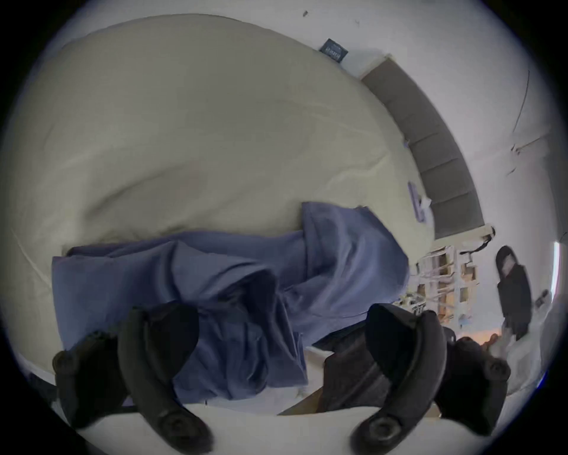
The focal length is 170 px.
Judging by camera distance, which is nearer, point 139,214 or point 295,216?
point 139,214

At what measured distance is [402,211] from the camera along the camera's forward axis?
16.34 inches

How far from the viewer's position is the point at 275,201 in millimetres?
184

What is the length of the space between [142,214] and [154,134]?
8.7cm

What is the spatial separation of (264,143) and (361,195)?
0.668ft

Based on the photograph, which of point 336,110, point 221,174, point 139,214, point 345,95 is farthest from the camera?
point 345,95

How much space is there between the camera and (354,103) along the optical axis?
44.4 cm

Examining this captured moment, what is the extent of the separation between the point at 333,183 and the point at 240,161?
148 mm

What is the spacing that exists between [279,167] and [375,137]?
17.03 inches

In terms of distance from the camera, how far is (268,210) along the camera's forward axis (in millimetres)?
177

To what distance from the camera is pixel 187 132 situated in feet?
0.462

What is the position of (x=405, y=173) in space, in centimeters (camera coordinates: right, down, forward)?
(47.8, -21.7, 52.7)

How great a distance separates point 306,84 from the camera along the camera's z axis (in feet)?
0.997

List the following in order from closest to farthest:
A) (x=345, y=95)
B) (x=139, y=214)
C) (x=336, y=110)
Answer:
(x=139, y=214) → (x=336, y=110) → (x=345, y=95)

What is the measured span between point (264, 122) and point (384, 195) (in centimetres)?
31.9

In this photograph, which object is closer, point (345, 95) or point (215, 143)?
point (215, 143)

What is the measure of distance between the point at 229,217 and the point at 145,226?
3.06 inches

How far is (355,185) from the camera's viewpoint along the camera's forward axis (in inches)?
11.24

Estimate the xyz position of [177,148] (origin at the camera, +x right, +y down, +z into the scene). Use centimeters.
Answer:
(-10.6, -7.9, 13.3)

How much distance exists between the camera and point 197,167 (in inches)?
5.60

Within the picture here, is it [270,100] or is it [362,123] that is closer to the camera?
[270,100]

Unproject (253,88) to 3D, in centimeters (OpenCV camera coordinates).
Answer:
(-5.0, -22.5, 20.7)

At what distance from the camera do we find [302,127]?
24.3 centimetres
